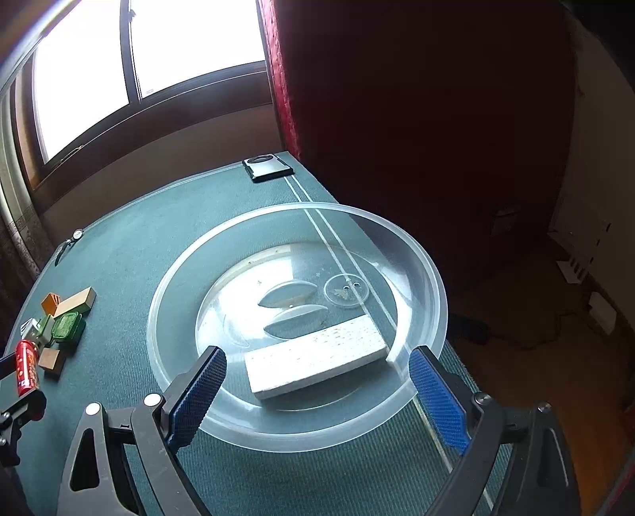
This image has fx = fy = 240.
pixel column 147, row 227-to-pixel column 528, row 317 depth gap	51.7 centimeters
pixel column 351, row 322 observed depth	16.5 centimeters
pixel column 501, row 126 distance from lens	54.3 centimeters
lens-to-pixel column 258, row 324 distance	18.8 centimeters
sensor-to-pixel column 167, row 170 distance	59.0 centimeters
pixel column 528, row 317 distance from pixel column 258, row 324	125.7 centimeters
